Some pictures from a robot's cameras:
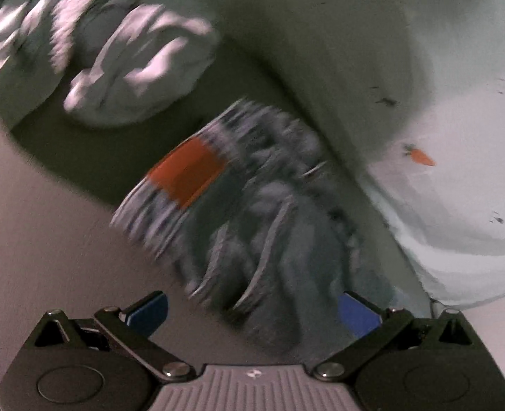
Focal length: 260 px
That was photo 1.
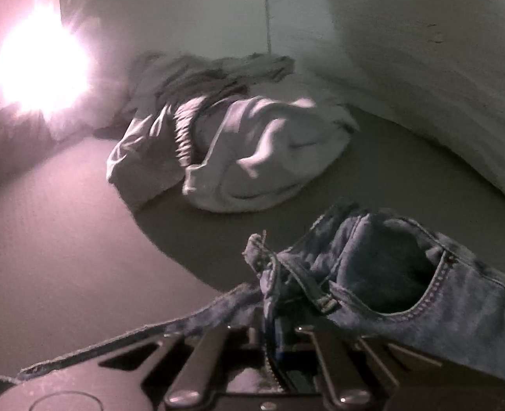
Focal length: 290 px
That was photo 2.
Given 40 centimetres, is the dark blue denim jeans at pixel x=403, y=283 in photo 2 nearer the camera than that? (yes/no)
Yes
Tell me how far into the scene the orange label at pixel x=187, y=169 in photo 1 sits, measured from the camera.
About 19 centimetres
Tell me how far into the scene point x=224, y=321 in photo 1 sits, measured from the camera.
About 20 centimetres
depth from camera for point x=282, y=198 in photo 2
About 25 centimetres
